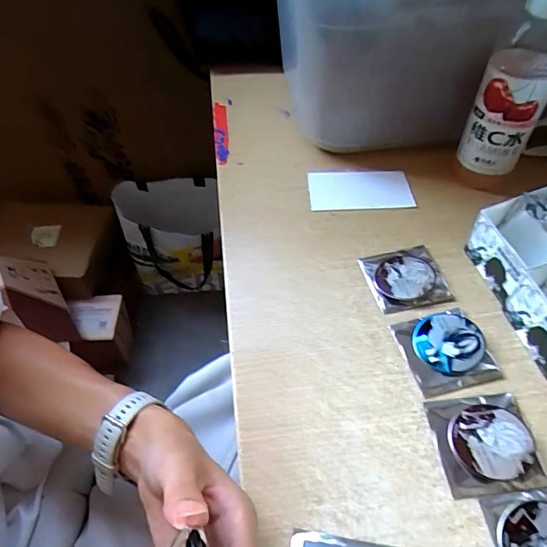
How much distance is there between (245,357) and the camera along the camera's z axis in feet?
1.26

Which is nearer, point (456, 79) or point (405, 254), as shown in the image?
point (405, 254)

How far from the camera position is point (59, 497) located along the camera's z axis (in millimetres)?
399

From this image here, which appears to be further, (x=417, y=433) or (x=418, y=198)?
(x=418, y=198)

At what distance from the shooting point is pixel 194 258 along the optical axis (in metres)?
1.30

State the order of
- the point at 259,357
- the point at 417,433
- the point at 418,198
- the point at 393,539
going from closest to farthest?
the point at 393,539 < the point at 417,433 < the point at 259,357 < the point at 418,198

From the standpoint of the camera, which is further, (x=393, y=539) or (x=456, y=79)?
(x=456, y=79)

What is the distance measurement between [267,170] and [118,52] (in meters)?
0.79

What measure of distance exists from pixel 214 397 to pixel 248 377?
7.5cm

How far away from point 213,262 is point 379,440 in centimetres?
107.7

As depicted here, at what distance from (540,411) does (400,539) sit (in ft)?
0.49

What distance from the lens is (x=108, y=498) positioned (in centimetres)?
39.7

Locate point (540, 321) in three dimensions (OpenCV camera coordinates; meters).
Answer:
(0.213, 0.038, 0.345)

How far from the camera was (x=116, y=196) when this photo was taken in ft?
4.17

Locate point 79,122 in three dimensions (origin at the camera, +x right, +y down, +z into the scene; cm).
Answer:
(-57.5, -44.7, 128.0)

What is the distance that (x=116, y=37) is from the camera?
1.10 m

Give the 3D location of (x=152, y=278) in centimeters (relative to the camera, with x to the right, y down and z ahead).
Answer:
(-38.5, 1.7, 137.8)

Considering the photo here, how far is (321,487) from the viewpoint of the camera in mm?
311

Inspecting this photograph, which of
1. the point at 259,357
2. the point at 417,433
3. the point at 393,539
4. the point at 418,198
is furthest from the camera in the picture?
the point at 418,198

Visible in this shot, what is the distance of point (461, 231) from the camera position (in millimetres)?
442

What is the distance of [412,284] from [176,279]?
104.7 centimetres

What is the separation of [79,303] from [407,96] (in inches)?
38.36

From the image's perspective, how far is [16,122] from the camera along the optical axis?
1269 mm
